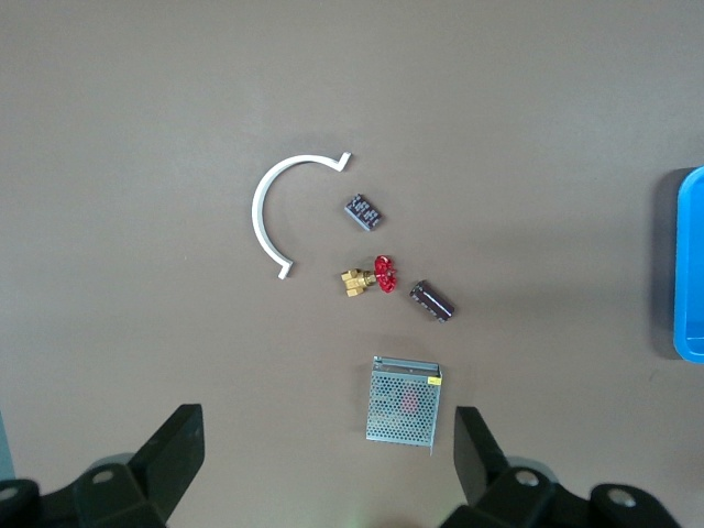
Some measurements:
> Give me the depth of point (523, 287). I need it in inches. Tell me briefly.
The z-distance from the camera to point (523, 287) is 23.8 in.
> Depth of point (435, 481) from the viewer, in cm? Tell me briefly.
Point (435, 481) lies at roughly 67.0 cm from the camera.
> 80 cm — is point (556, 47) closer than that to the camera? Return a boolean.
True
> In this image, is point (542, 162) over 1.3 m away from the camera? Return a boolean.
False
